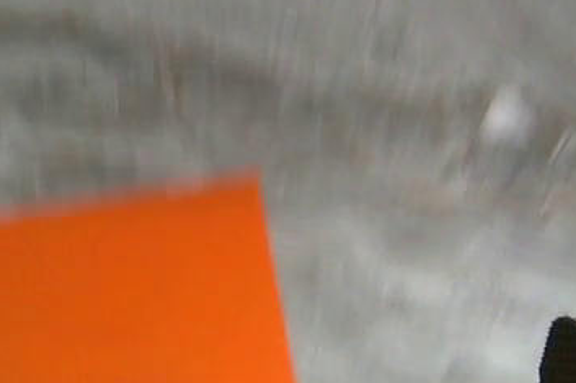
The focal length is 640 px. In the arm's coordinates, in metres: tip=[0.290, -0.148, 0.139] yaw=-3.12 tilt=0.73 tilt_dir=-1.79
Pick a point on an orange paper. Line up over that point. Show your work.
Orange paper: pixel (23, 341)
Where the gripper would land: (155, 315)
Offset right in the picture ≈ -0.042 m
Offset up in the picture ≈ -0.008 m
Picture right, in the arm's axes = (cos(yaw), sin(yaw)) = (cos(-3.12), sin(-3.12)) = (-1.000, -0.022)
Picture up, in the arm's axes = (-sin(yaw), cos(yaw)) = (0.022, -1.000)
Move = offset right × picture right + offset up × picture up = -0.042 × (-1.000, -0.022) + (-0.008) × (0.022, -1.000) = (0.042, 0.009) m
Target = tip + move = (0.290, -0.148) + (0.042, 0.009) = (0.332, -0.139) m
Length of the move = √(0.042² + 0.009²) = 0.043 m
Lined up before moving (within 0.02 m)? 0.043 ≥ 0.02, so no
